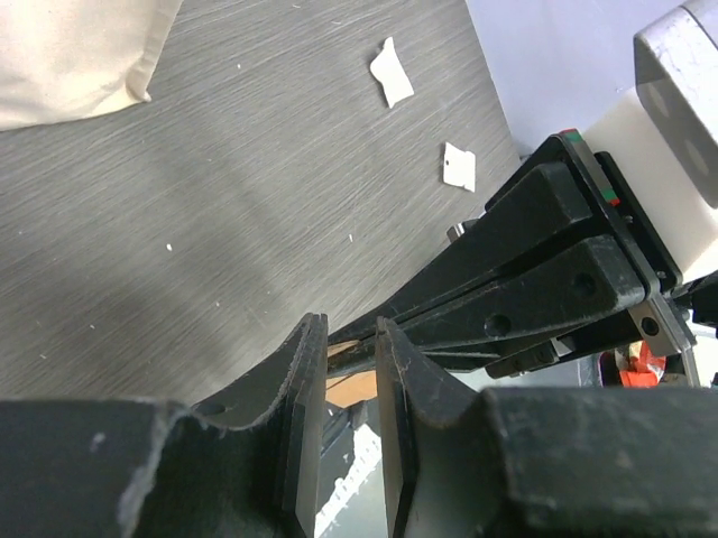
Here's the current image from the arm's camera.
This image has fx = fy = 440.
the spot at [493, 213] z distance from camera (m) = 0.15
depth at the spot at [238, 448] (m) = 0.05
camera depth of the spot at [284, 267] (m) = 0.42
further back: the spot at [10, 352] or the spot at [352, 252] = spot at [352, 252]
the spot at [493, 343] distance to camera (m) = 0.19
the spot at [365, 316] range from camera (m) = 0.18
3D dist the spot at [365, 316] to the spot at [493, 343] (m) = 0.06
